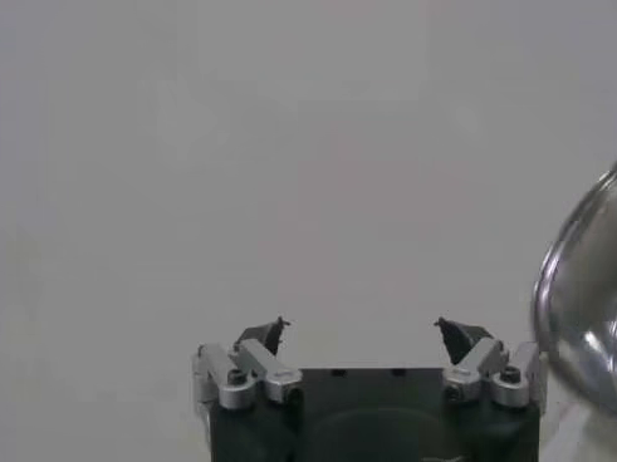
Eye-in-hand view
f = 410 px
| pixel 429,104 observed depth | 0.47 meters |
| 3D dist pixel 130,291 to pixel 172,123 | 0.19 meters |
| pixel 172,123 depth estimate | 0.46 meters |
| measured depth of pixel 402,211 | 0.47 meters |
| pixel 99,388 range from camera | 0.45 meters |
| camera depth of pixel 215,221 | 0.46 meters |
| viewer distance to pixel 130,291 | 0.45 meters |
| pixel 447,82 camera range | 0.48 meters |
